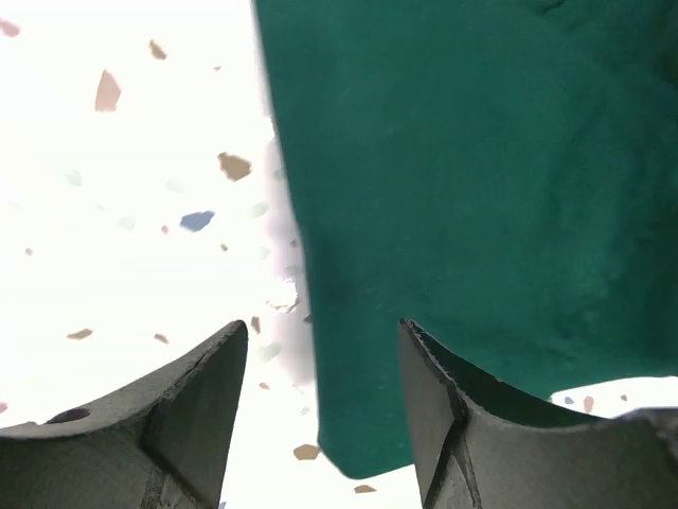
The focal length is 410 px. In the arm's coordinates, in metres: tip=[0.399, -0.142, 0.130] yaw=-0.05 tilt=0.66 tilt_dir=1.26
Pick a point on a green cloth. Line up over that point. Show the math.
Green cloth: pixel (481, 147)
Spot straight below the gripper: (294, 259)
Gap right in the image ≈ 0.093 m
Gap up in the image ≈ 0.066 m
Image right, in the arm's axes = (cos(yaw), sin(yaw)) = (cos(-0.05), sin(-0.05)) = (0.999, -0.050)
Image up, in the arm's axes = (-sin(yaw), cos(yaw)) = (0.050, 0.999)
Move = gap right × image right + gap up × image up = 0.093 × (0.999, -0.050) + 0.066 × (0.050, 0.999) = (0.096, 0.061) m
Goal = tip + move = (0.399, -0.142) + (0.096, 0.061) = (0.495, -0.081) m
Length of the move = √(0.096² + 0.061²) = 0.114 m
Already lined up (within 0.02 m)? 0.114 ≥ 0.02, so no
